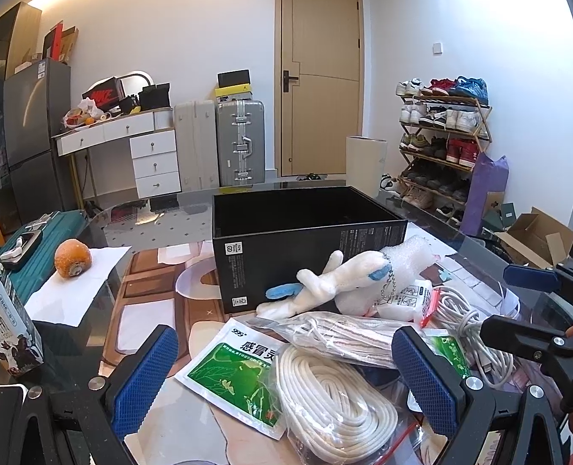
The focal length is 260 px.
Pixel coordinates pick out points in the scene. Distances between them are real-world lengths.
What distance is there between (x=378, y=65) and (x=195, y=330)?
285.7 cm

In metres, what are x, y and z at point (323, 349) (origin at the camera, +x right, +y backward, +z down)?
(0.021, -0.137, 0.066)

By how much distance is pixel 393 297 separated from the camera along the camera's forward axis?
7.66 inches

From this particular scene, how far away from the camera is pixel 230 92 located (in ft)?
5.71

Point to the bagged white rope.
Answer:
(331, 398)

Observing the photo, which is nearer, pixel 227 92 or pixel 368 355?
pixel 368 355

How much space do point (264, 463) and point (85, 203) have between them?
8.315 feet

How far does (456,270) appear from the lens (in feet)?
0.93

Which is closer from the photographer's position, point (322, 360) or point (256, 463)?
point (256, 463)

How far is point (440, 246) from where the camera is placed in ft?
1.13

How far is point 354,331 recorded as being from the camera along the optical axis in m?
0.14

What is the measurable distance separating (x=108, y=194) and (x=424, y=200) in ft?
8.87

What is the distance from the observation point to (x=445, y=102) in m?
1.36

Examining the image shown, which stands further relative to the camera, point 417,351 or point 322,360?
point 322,360

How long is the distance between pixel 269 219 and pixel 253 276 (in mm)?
119

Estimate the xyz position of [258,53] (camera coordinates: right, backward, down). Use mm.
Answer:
(-251, -1955, -1649)

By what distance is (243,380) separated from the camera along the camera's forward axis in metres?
0.15

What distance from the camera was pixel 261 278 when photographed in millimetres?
211
